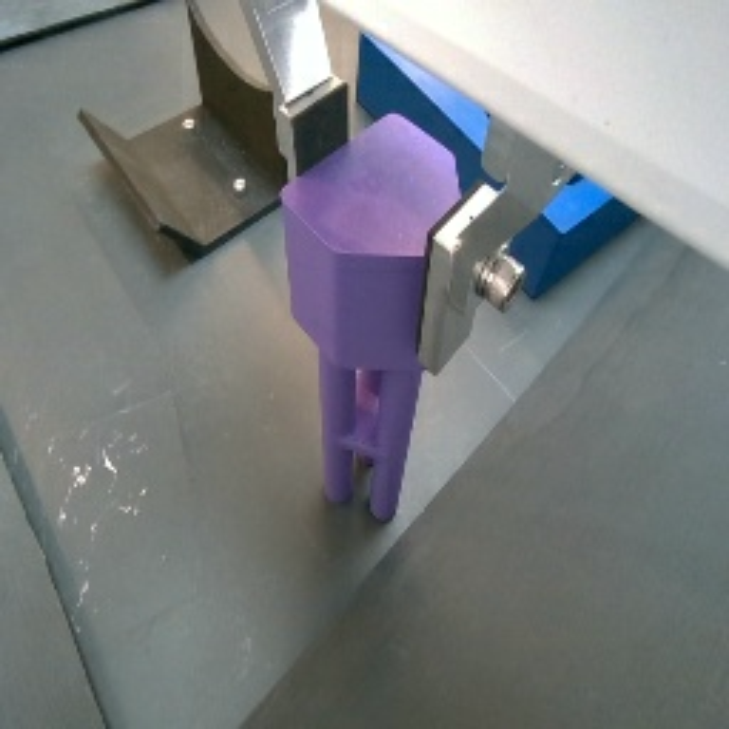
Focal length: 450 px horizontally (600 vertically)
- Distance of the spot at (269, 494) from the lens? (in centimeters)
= 24.8
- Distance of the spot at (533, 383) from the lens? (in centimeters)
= 28.4
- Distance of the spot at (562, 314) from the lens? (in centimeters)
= 32.3
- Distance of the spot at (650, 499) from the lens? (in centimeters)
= 17.0
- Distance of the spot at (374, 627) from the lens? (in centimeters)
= 19.5
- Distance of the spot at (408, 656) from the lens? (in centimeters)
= 17.4
